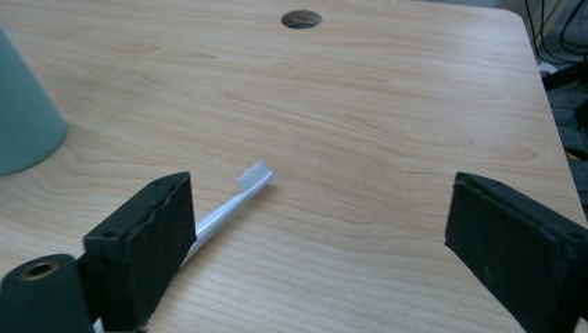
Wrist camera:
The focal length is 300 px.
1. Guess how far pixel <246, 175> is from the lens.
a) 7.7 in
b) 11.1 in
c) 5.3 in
a)
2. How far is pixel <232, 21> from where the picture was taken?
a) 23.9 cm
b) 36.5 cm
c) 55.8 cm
b)
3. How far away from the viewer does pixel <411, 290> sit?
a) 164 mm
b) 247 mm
a)
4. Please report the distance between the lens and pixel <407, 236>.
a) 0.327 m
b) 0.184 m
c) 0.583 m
b)
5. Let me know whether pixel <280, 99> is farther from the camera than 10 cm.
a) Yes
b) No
a)
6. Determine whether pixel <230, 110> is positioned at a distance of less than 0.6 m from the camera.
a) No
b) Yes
b)
